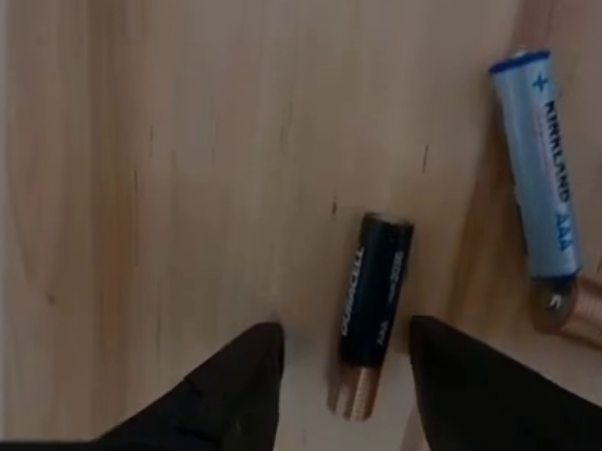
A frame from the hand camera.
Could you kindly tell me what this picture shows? A gripper's two dark fingers are positioned over a wooden surface, with a black and copper battery between them and other batteries off to the right.
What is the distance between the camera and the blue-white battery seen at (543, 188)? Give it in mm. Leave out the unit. 91
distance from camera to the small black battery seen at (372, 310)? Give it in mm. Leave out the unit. 101
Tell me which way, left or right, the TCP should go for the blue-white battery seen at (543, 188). right
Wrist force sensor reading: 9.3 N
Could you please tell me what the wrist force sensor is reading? 9.3 N
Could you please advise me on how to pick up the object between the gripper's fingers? Grip it gently by its sides.
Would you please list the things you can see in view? There are a few batteries on a wooden surface and two dark gripper fingers.
